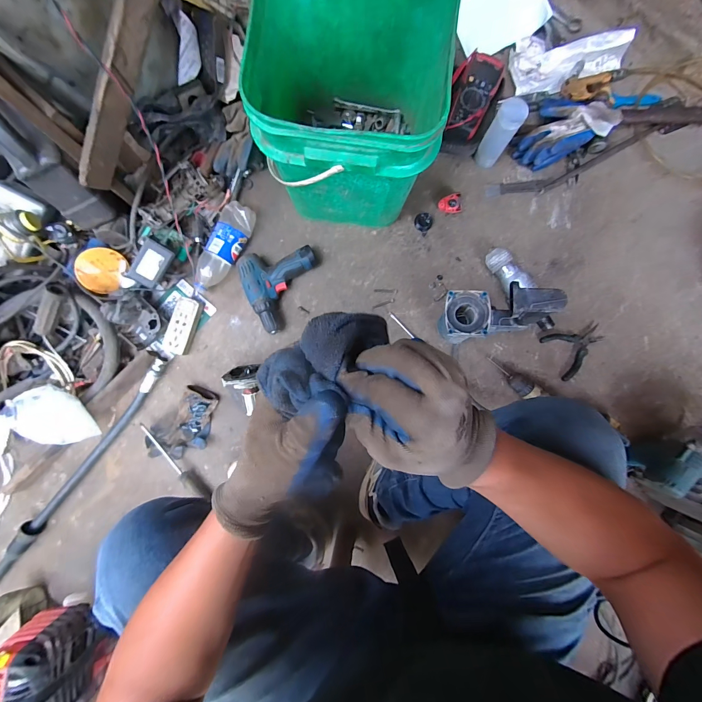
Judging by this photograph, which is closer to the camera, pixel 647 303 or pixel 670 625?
pixel 670 625

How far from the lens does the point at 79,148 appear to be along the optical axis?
55.7cm

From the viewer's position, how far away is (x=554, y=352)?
2.569ft

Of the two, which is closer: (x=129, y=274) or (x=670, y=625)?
(x=670, y=625)

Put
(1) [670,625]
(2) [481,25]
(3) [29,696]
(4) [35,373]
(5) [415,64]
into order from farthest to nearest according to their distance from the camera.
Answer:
(2) [481,25] → (4) [35,373] → (5) [415,64] → (3) [29,696] → (1) [670,625]

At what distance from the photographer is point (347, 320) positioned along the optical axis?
24.6cm

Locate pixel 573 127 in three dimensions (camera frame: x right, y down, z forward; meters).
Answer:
(0.503, -0.505, 0.749)

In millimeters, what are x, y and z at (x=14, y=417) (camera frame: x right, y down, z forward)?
(-700, 139, 688)

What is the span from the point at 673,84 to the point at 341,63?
33.01 inches

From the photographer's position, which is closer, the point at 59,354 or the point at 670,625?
the point at 670,625

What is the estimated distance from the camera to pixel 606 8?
811 millimetres

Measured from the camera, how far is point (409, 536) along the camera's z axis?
749 millimetres

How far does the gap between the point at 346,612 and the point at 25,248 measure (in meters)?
0.91

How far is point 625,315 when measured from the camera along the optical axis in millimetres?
789

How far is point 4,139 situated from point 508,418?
0.87 m

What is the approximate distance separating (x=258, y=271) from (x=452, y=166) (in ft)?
1.76

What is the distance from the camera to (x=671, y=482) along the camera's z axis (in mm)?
529

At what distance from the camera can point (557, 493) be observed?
276mm

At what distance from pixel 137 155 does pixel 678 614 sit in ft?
3.58

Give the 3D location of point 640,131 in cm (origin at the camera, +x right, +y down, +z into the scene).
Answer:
(70.5, -53.5, 80.5)

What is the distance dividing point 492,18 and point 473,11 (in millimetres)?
50

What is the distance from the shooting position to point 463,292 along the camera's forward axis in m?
0.66

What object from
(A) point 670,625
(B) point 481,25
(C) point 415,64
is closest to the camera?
(A) point 670,625
